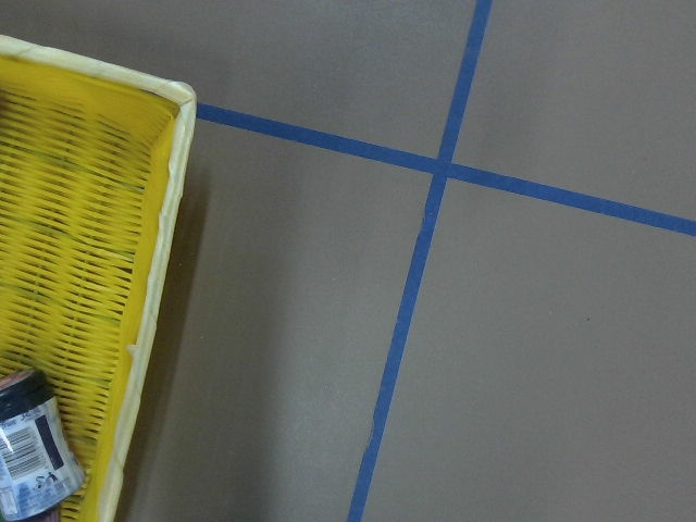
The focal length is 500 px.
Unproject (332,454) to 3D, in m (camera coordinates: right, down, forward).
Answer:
(-0.011, 0.140, 0.360)

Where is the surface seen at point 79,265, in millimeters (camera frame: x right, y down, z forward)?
(-178, 4, 332)

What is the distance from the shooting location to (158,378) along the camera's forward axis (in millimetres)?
351

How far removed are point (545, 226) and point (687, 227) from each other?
101 mm

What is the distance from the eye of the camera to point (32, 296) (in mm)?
334

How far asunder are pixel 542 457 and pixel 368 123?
26.9cm

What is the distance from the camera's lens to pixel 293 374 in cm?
35.4

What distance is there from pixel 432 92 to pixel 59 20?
0.828 ft

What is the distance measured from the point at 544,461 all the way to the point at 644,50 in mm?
296

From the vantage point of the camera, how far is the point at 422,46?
336 millimetres

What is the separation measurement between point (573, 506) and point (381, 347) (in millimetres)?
186

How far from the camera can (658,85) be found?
0.34 meters

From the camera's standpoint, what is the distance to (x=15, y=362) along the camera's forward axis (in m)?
0.34

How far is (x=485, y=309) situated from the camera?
13.91 inches

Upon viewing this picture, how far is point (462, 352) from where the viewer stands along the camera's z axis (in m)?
0.36

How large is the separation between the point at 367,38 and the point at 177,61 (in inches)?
5.00

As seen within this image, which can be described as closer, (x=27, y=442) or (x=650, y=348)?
(x=27, y=442)

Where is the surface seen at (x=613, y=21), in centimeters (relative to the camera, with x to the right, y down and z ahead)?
(17.9, -16.1, 33.7)

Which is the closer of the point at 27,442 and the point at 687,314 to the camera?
the point at 27,442

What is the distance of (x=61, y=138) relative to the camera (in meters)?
0.33

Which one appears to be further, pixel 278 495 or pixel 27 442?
pixel 278 495
